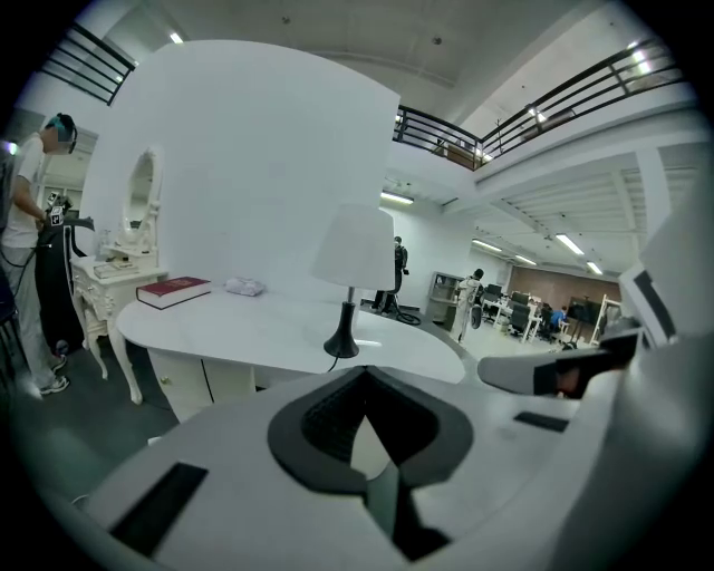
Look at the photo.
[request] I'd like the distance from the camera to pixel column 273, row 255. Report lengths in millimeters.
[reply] 783
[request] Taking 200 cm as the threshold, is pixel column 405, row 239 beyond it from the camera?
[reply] yep
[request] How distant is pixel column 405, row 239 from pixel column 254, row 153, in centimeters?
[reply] 306.7
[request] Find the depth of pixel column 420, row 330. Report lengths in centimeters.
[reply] 68.1
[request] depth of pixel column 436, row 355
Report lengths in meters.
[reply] 0.488
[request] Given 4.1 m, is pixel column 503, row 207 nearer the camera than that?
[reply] yep
